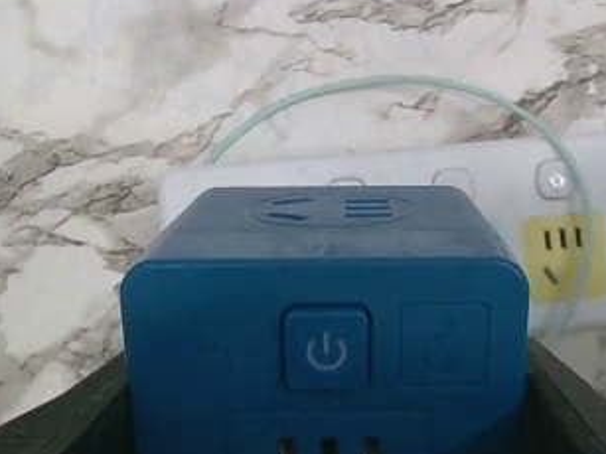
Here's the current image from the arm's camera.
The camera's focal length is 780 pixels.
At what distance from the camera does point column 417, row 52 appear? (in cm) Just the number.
34.2
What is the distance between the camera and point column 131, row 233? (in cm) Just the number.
33.7
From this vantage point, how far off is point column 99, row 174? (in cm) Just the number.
34.0
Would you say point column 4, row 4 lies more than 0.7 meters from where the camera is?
no
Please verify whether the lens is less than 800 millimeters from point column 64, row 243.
yes
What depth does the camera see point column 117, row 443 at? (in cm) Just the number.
11.0
